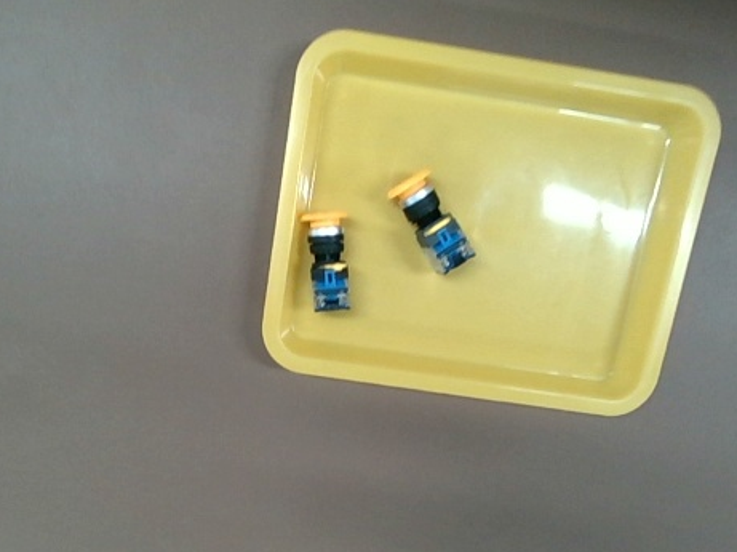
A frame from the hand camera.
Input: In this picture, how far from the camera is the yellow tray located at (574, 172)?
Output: about 50.9 cm
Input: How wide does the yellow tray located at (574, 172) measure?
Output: about 33.5 cm
